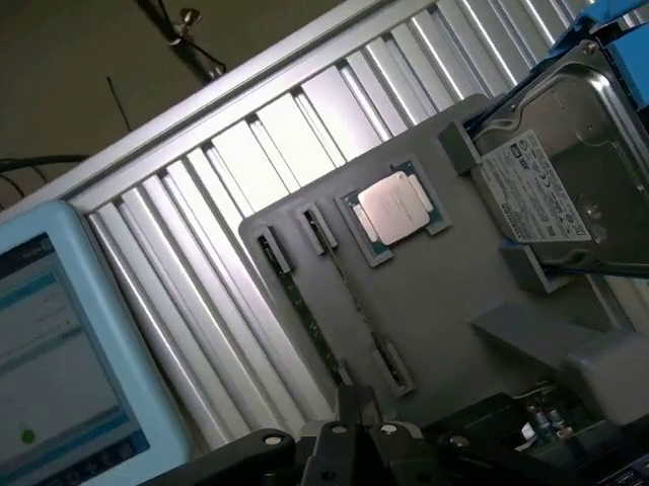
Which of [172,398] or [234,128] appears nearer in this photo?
[172,398]

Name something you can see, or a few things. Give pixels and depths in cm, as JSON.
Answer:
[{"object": "screen", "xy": [61, 335], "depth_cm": 27.1}, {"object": "table slats", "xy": [234, 172], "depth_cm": 30.1}, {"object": "chip", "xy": [395, 208], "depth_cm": 27.7}, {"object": "tray", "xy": [436, 294], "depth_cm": 29.0}, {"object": "ram", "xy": [305, 313], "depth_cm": 27.9}]

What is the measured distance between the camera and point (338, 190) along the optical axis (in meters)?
0.291

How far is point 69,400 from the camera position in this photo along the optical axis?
27.0 centimetres

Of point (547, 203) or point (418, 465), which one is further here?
point (547, 203)

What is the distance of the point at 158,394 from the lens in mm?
268

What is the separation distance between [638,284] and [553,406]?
0.140 m

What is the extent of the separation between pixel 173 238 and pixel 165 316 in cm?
6.0

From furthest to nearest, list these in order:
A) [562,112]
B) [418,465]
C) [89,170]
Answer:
[89,170]
[562,112]
[418,465]

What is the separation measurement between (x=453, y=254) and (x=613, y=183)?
0.135 metres

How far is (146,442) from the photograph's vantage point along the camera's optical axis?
265 mm

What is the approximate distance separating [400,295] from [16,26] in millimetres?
1518

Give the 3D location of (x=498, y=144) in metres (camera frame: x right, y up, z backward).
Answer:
(0.100, 0.060, -0.228)

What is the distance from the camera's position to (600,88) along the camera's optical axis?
146 mm

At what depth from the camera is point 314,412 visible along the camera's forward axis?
0.300 m

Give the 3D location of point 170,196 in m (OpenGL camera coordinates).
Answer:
(-0.117, 0.039, -0.305)

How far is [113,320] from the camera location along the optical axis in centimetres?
26.8

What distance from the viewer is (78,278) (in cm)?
26.9
